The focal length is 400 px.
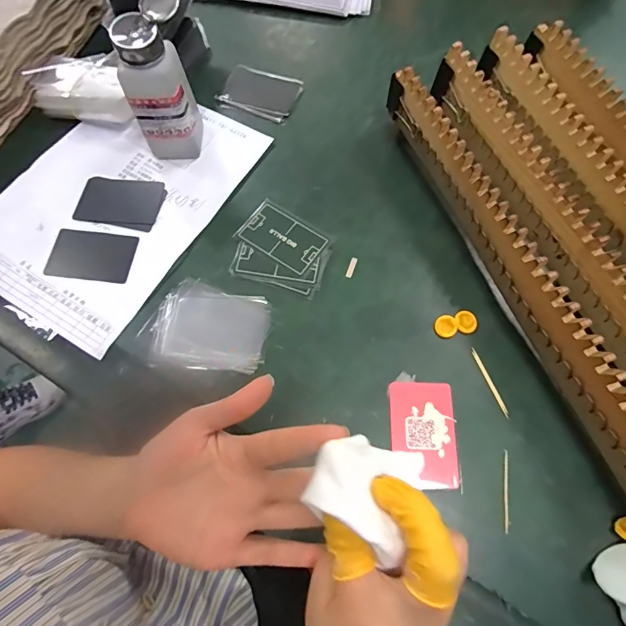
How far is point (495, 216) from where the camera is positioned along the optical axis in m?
0.339

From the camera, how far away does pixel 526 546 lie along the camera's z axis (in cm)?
31.8

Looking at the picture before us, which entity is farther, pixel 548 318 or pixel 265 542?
pixel 548 318

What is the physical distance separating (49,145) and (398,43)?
438 mm

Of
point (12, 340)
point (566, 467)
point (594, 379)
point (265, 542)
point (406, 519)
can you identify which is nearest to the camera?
point (406, 519)

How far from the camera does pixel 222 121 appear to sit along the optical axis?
1.532 ft

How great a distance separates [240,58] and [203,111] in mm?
98

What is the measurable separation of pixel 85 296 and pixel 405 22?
0.520 meters

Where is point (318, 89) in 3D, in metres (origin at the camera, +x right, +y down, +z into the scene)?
(0.007, -0.269, 0.482)

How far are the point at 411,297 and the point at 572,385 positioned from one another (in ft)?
0.486

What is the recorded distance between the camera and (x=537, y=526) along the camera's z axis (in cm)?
32.1

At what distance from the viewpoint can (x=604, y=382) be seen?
29.1 centimetres

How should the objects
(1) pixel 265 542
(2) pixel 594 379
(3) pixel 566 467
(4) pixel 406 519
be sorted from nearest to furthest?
(4) pixel 406 519 → (1) pixel 265 542 → (2) pixel 594 379 → (3) pixel 566 467

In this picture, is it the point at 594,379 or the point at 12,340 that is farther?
the point at 12,340

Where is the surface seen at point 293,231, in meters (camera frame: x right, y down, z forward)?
(-0.021, -0.084, 0.411)

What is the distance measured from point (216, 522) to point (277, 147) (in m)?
0.381

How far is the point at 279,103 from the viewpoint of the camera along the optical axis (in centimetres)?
47.2

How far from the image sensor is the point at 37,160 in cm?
44.7

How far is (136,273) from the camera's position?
0.398m

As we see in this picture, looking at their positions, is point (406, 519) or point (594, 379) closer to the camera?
point (406, 519)

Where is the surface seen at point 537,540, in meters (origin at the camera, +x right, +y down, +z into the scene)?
(0.179, 0.180, 0.318)

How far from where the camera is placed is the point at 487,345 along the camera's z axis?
36.8 centimetres

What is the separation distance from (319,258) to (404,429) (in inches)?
7.06
